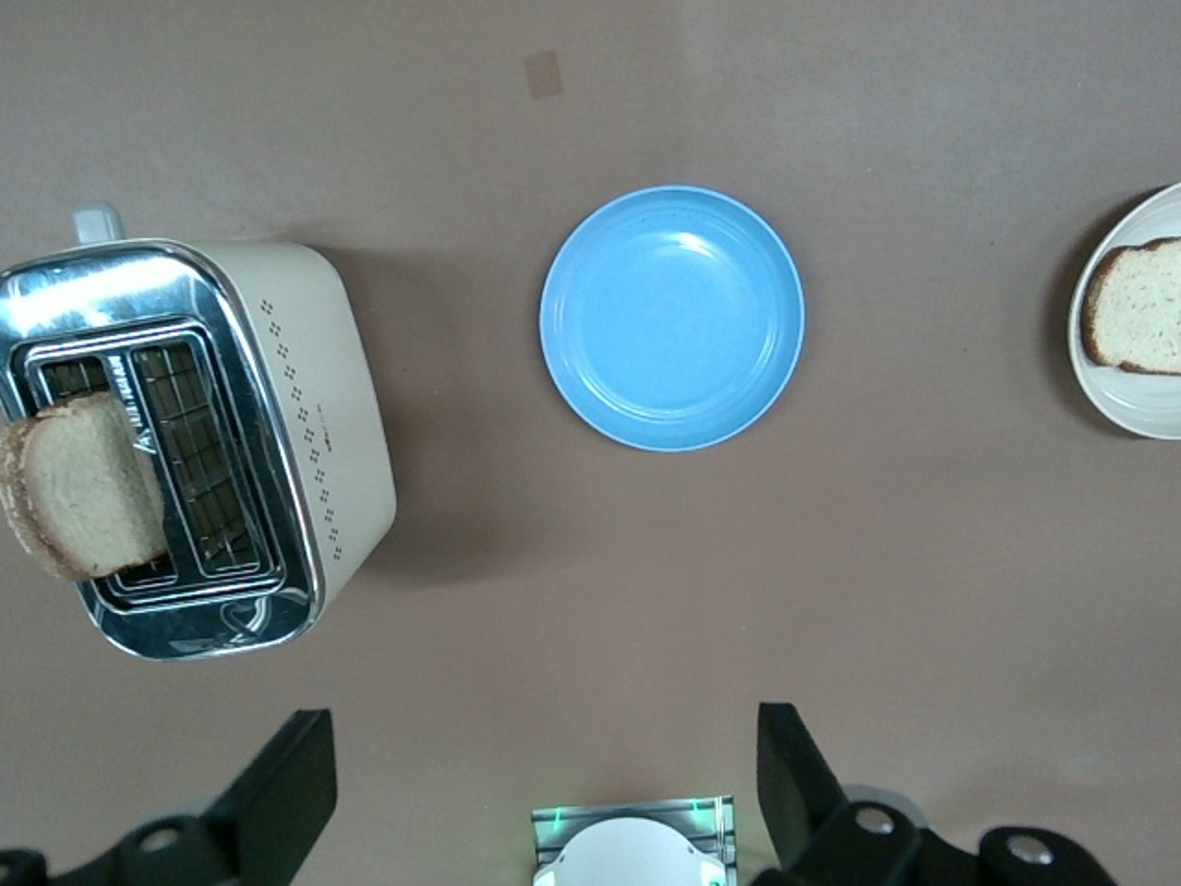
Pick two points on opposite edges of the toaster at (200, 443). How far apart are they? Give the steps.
Actual size: about 24.6 cm
Opposite edges: (142, 238), (259, 648)
Apparent size = sqrt((259 - 142)^2 + (648 - 238)^2) = 426 px
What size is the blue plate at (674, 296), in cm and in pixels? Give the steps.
Actual size: about 19.8 cm
Opposite edges: (672, 187), (672, 451)
Apparent size = 451 - 187 = 264 px
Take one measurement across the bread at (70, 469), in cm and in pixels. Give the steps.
Actual size: about 9.7 cm
Opposite edges: (48, 408), (110, 573)
Apparent size = sqrt((110 - 48)^2 + (573 - 408)^2) = 176 px
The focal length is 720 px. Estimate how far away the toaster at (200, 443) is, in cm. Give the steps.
Depth = focal length * actual size / apparent size = 720 * 24.6 / 426 = 41.6 cm
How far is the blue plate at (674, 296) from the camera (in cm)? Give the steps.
Depth = focal length * actual size / apparent size = 720 * 19.8 / 264 = 54.0 cm
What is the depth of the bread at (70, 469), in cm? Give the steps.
Depth = focal length * actual size / apparent size = 720 * 9.7 / 176 = 39.7 cm
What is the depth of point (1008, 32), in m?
0.50
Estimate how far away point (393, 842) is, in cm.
70.4
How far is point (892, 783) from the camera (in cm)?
67.4
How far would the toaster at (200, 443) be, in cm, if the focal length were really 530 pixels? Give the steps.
Depth = focal length * actual size / apparent size = 530 * 24.6 / 426 = 30.6 cm
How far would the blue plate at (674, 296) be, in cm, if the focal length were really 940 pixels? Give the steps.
Depth = focal length * actual size / apparent size = 940 * 19.8 / 264 = 70.5 cm
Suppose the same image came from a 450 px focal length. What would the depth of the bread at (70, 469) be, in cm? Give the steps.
Depth = focal length * actual size / apparent size = 450 * 9.7 / 176 = 24.8 cm
